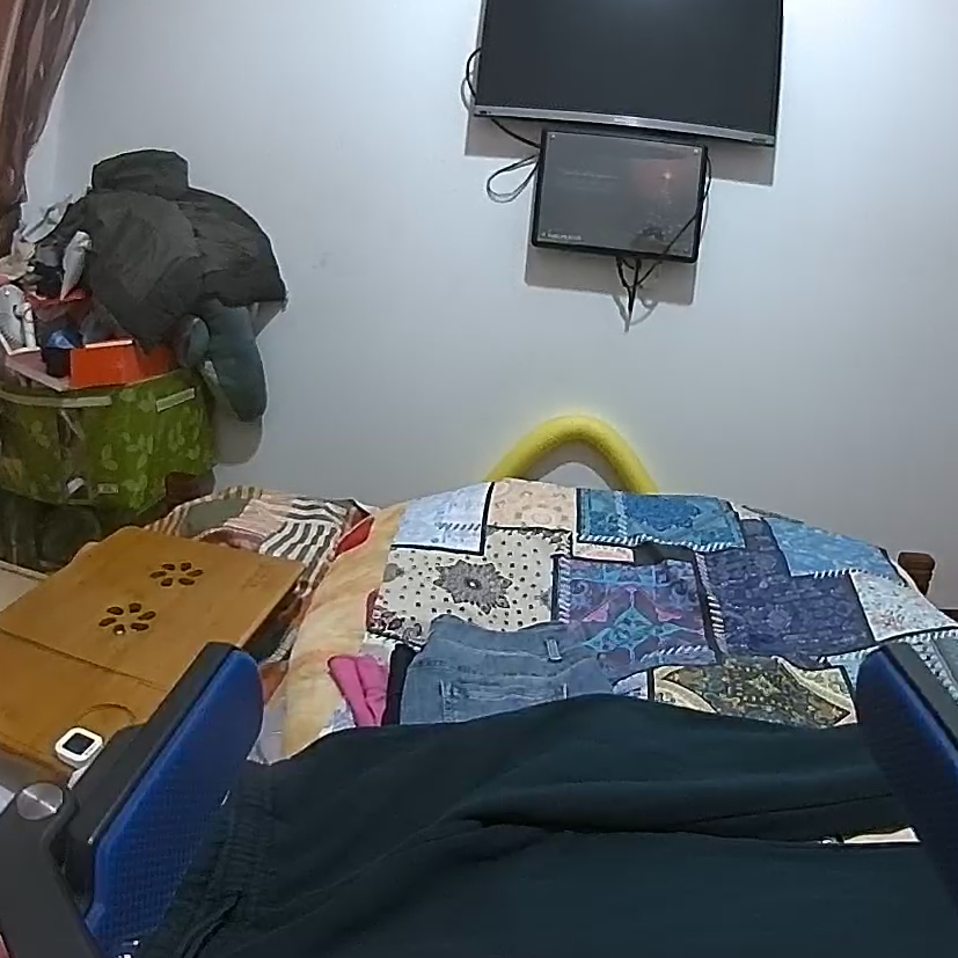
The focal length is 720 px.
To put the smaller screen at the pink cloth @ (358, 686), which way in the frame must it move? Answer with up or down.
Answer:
down
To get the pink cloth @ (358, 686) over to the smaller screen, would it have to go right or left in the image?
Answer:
right
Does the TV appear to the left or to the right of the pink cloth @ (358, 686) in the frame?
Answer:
right
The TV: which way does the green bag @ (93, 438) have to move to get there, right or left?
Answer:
right
